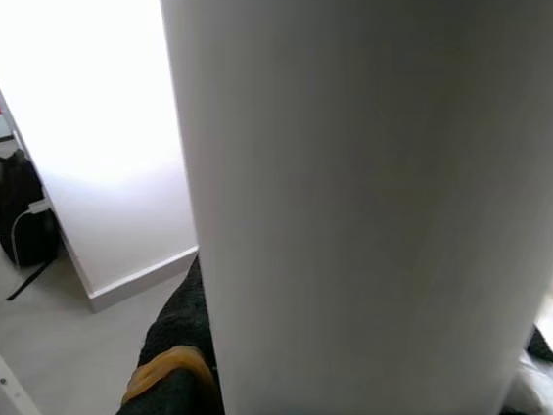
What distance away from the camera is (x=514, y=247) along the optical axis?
0.164 feet

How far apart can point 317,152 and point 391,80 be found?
0.040ft

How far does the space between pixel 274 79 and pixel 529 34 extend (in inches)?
1.15

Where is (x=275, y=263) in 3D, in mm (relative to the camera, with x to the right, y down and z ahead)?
(0, 8, 54)

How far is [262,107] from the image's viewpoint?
0.049m

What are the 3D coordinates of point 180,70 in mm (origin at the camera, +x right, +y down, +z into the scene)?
(-13, -19, 54)

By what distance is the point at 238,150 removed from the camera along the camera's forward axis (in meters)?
0.051

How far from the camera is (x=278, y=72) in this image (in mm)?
48

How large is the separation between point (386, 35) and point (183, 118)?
1.17 inches

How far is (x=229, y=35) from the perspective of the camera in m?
0.047

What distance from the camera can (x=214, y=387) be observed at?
2.70 inches

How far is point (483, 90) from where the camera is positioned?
0.045 meters

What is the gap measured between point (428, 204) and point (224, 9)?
3.4 centimetres

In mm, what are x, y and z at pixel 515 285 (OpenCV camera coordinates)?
(32, 10, 53)

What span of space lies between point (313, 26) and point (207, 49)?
0.014 metres

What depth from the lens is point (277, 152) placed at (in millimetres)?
49

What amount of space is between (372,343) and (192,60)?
45mm

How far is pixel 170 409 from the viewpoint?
0.064m
